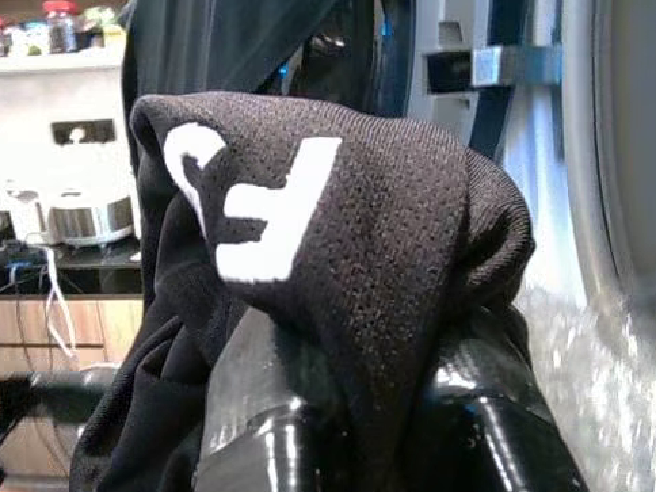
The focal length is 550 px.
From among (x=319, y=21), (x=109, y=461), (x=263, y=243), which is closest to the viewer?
(x=263, y=243)

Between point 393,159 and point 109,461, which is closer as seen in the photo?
point 393,159

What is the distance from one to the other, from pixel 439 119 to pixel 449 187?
0.20 metres

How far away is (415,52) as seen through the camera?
253mm

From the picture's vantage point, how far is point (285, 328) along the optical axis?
0.06 meters

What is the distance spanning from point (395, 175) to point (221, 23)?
246mm

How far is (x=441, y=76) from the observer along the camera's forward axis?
24.5 cm

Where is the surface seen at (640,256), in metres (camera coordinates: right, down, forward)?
(0.110, 0.004, 0.195)

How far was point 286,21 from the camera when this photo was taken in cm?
26.1

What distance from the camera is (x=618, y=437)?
0.459 ft

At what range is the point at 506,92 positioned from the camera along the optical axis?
0.769ft

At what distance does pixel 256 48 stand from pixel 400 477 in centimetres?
24.5

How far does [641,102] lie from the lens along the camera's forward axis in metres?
0.20

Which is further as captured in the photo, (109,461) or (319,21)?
(319,21)

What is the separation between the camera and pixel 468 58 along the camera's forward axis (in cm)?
23.7

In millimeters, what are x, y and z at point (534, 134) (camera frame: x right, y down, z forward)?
(83, -45, 224)
